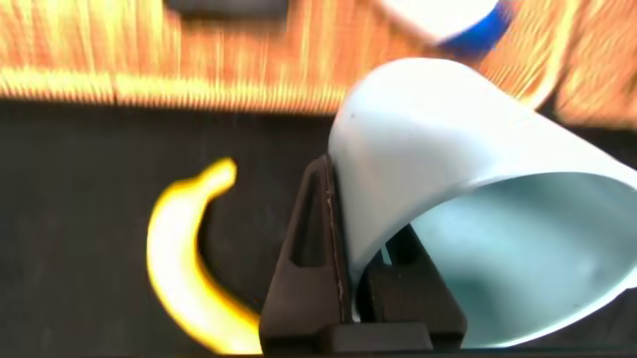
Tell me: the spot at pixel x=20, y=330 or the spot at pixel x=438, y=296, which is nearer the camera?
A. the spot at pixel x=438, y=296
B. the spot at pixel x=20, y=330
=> A
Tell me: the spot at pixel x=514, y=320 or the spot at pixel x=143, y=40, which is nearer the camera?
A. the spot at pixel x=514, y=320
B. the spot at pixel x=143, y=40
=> A
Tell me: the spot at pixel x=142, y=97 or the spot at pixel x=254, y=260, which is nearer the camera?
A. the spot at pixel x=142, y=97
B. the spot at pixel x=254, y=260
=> A
